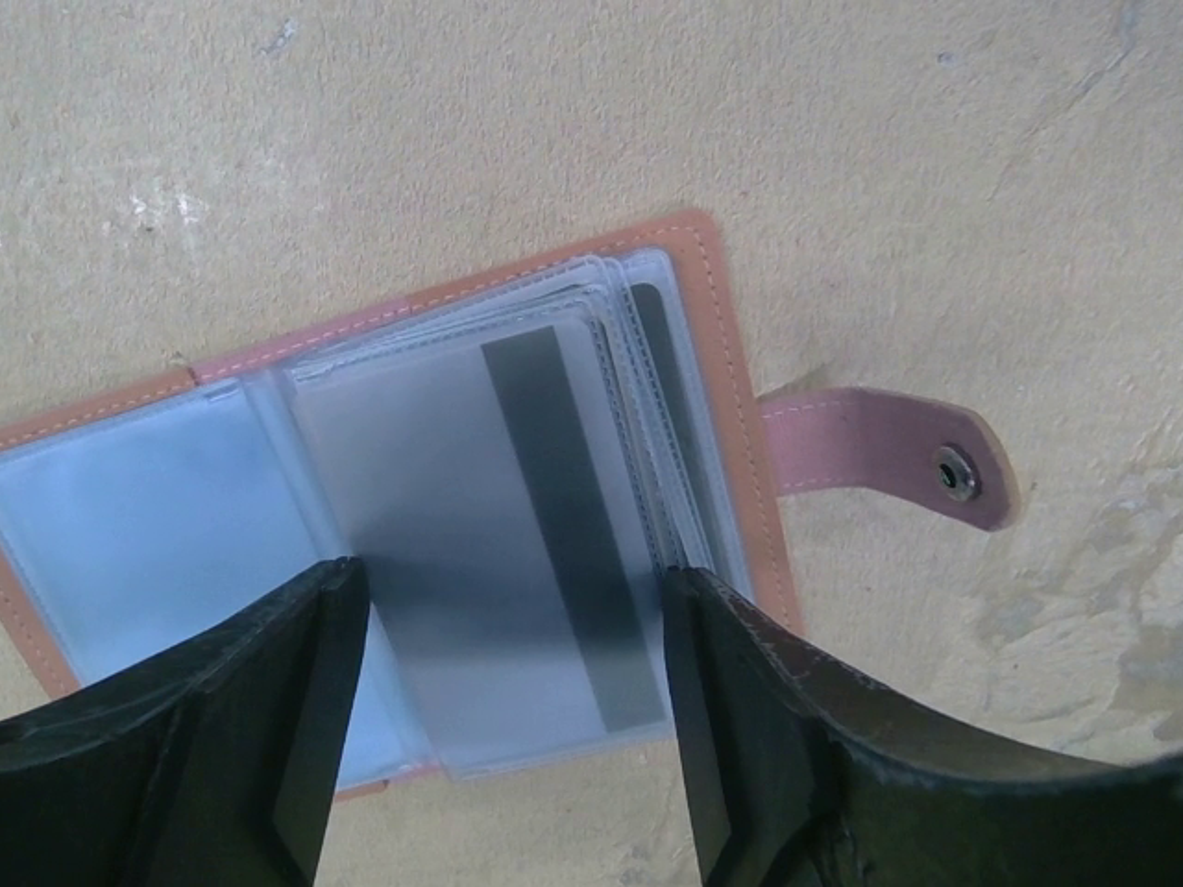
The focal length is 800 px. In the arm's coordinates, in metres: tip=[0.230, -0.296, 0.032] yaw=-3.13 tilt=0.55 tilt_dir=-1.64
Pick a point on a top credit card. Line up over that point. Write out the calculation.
Top credit card: pixel (500, 481)
Where the gripper would land: (512, 572)
Offset right in the image ≈ -0.003 m
Offset up in the image ≈ 0.018 m
Image right, in the arm's axes = (cos(yaw), sin(yaw)) = (cos(-3.13), sin(-3.13)) = (-1.000, -0.012)
Image up, in the arm's axes = (-sin(yaw), cos(yaw)) = (0.012, -1.000)
Move = offset right × image right + offset up × image up = -0.003 × (-1.000, -0.012) + 0.018 × (0.012, -1.000) = (0.003, -0.018) m
Target = tip + move = (0.230, -0.296) + (0.003, -0.018) = (0.233, -0.314) m
Distance to move = √(0.003² + (-0.018)²) = 0.018 m
Lined up to begin with (within 0.02 m)? 0.018 < 0.02, so yes
